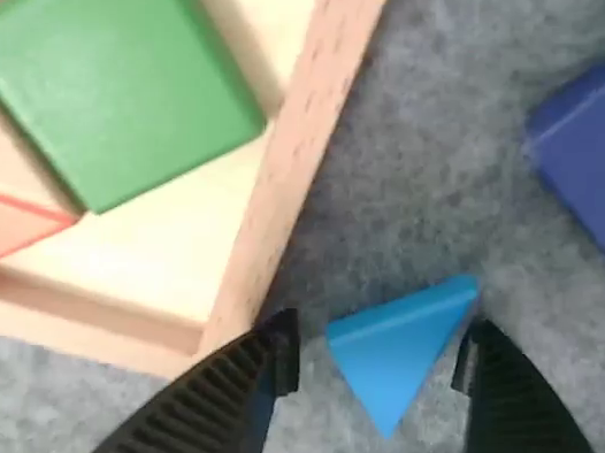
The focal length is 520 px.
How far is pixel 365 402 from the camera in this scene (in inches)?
4.59

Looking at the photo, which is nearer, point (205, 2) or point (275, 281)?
point (205, 2)

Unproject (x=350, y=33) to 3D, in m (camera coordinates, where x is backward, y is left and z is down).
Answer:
(-0.084, -0.008, -0.031)

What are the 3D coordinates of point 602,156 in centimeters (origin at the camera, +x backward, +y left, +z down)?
(-8.8, -5.2, -1.2)

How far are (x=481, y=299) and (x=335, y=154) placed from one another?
0.046 meters

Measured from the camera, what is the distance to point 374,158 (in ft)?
0.328

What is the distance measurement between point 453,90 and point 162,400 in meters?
0.076

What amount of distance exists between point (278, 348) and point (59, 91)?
64 mm

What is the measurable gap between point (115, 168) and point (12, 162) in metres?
0.018

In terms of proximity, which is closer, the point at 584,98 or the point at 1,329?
the point at 584,98

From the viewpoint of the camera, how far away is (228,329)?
0.368 feet

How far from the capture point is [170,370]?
0.372 ft

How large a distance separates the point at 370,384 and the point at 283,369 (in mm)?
20

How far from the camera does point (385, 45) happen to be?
0.298 feet

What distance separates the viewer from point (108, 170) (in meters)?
0.093

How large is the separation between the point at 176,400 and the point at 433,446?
0.074 metres

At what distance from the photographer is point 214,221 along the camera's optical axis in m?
0.106

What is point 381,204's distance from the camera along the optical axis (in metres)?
0.104

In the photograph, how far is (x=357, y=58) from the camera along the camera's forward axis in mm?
85

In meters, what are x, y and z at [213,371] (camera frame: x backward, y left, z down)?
(-0.100, 0.017, 0.028)
